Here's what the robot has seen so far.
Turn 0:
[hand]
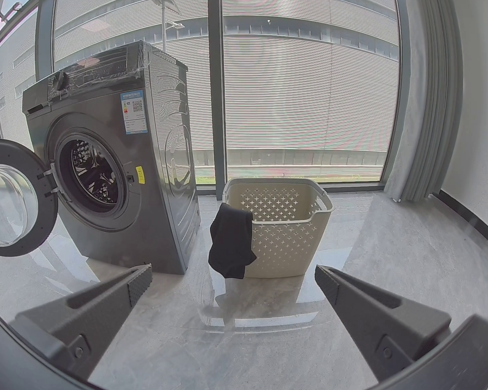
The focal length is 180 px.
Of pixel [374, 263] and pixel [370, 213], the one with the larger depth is pixel [370, 213].
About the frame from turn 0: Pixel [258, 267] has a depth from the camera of 669 mm.
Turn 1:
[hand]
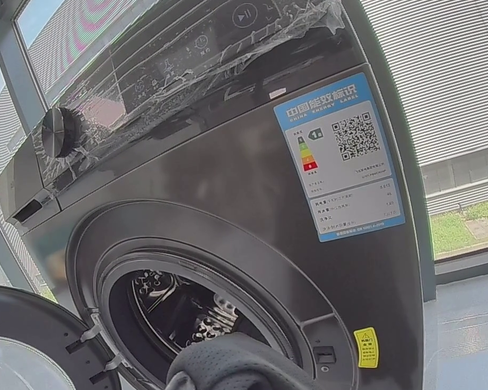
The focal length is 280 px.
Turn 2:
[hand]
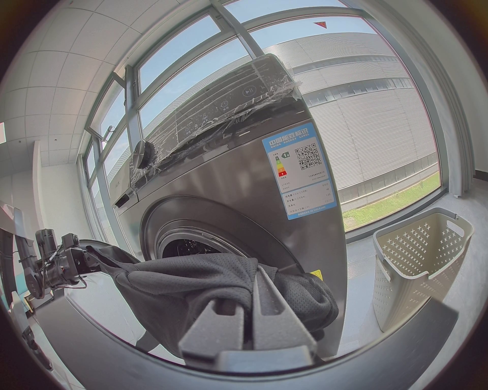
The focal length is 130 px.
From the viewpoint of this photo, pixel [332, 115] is 724 mm away.
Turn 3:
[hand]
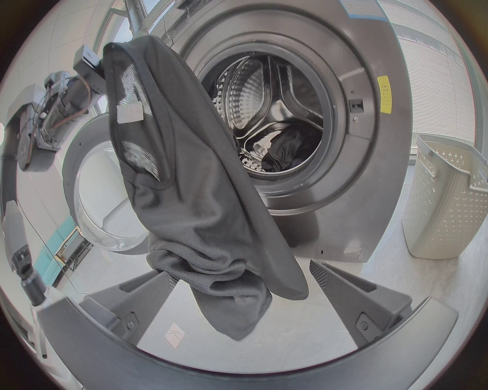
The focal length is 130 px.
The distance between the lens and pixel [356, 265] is 328 mm.
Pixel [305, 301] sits 317 mm from the camera.
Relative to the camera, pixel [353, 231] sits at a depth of 263 mm.
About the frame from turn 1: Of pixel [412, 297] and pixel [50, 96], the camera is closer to pixel [412, 297].
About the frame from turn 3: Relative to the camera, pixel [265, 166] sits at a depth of 452 mm.
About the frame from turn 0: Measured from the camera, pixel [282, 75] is 988 mm away.
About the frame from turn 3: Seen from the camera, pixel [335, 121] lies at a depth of 165 mm.
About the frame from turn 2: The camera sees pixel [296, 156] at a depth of 151 mm.
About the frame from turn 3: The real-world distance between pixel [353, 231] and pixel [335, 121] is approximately 263 mm.
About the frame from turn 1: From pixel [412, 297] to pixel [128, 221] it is 296 mm.
